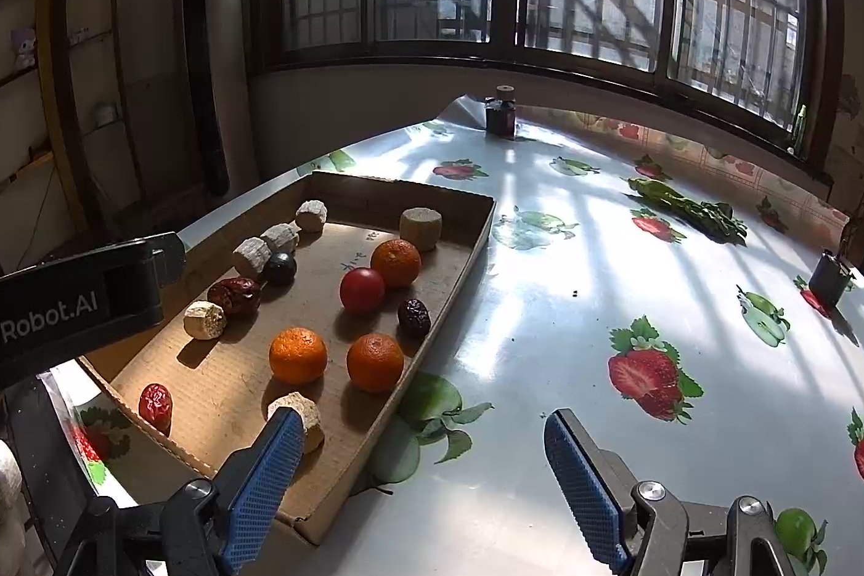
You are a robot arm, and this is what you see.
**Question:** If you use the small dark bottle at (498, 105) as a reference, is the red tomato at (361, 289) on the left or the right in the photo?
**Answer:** Left

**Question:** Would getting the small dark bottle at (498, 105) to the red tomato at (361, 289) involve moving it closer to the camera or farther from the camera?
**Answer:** Closer

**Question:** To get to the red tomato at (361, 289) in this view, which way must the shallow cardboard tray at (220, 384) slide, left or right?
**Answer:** Right

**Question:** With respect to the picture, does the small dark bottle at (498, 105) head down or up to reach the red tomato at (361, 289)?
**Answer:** Down

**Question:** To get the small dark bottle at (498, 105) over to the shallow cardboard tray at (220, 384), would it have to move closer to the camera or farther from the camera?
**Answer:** Closer

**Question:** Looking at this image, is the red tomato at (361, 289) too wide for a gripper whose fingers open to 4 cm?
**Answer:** No

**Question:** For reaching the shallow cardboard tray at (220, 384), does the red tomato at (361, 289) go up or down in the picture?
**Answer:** Down

